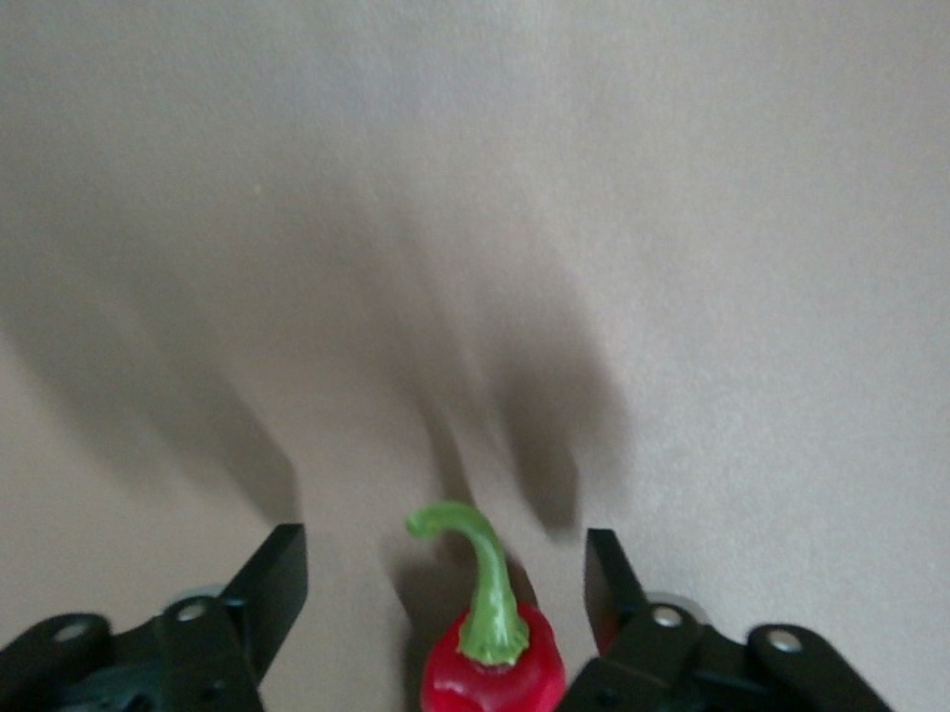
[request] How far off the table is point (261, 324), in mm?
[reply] 0 mm
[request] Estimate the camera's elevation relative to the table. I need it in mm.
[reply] 142 mm
